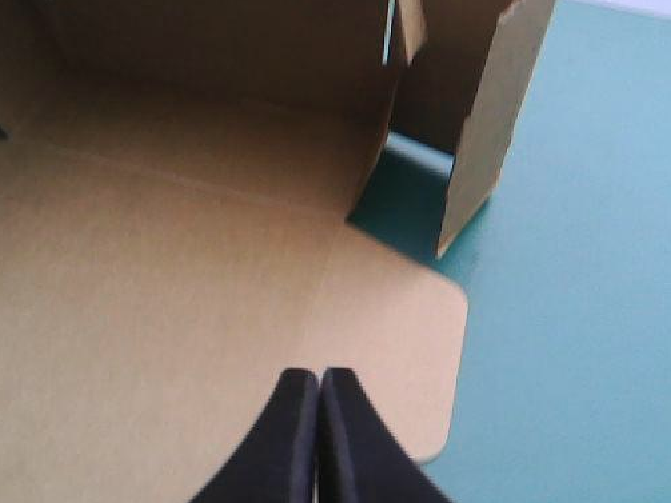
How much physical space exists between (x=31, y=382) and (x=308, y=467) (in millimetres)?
348

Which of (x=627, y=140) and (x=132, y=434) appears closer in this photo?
(x=132, y=434)

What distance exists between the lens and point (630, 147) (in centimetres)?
55.2

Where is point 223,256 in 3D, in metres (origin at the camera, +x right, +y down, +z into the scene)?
(-0.077, 0.004, 0.452)

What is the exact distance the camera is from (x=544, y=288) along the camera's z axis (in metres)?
0.46

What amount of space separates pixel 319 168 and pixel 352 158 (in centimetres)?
3.0

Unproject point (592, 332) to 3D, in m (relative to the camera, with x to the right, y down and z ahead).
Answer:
(0.169, 0.053, 0.443)

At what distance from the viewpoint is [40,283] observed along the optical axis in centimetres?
42.7

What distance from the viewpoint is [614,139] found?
556mm

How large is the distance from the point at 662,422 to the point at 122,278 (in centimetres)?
35.0

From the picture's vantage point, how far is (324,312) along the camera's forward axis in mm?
433

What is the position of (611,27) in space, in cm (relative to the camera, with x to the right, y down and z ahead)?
(26.7, -21.7, 65.1)

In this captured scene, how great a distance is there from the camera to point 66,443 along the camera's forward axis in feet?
1.20

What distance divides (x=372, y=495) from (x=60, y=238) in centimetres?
42.0

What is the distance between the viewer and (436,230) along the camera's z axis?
484 millimetres

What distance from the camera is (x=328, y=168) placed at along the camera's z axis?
511 millimetres

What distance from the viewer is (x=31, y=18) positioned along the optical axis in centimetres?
51.7

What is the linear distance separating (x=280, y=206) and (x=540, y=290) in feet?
0.63

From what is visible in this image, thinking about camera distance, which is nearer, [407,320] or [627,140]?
[407,320]

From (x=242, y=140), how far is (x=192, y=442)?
0.24 meters

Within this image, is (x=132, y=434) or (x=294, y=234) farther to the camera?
(x=294, y=234)
